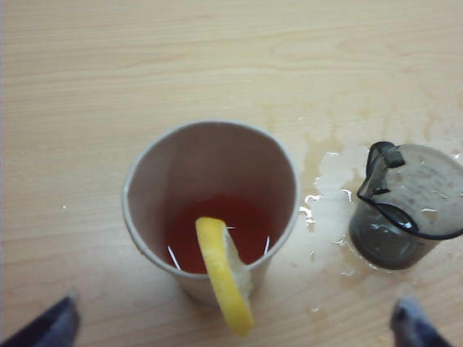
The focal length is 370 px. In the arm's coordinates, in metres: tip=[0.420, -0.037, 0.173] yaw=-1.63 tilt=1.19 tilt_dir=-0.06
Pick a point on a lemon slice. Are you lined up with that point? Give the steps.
Lemon slice: pixel (224, 275)
Where the gripper would land, going straight down: (237, 343)
Error right in the picture ~ -0.005 m
Error up in the picture ~ 0.017 m
Picture right, in the arm's axes = (cos(yaw), sin(yaw)) = (cos(-1.63), sin(-1.63)) = (-0.059, -0.998)
Picture up, in the arm's axes = (-sin(yaw), cos(yaw)) = (0.998, -0.059)
Move = error right * picture right + error up * picture up = -0.005 * (-0.059, -0.998) + 0.017 * (0.998, -0.059) = (0.017, 0.004) m
Goal = tip + move = (0.420, -0.037) + (0.017, 0.004) = (0.437, -0.033) m
Length of the move = sqrt(0.017**2 + 0.004**2) = 0.017 m
Lined up (within 0.02 m)? 0.017 < 0.02, so yes
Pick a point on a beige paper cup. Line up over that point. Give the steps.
Beige paper cup: pixel (155, 172)
Where the gripper would land, going straight down: (237, 343)
Error right in the picture ~ -0.042 m
Error up in the picture ~ 0.073 m
Picture right, in the arm's axes = (cos(yaw), sin(yaw)) = (cos(-1.63), sin(-1.63)) = (-0.059, -0.998)
Picture up, in the arm's axes = (-sin(yaw), cos(yaw)) = (0.998, -0.059)
Move = error right * picture right + error up * picture up = -0.042 * (-0.059, -0.998) + 0.073 * (0.998, -0.059) = (0.075, 0.038) m
Goal = tip + move = (0.420, -0.037) + (0.075, 0.038) = (0.495, 0.001) m
Length of the move = sqrt(0.075**2 + 0.038**2) = 0.084 m
Lined up before the move (within 0.02 m)? 0.084 >= 0.02, so no
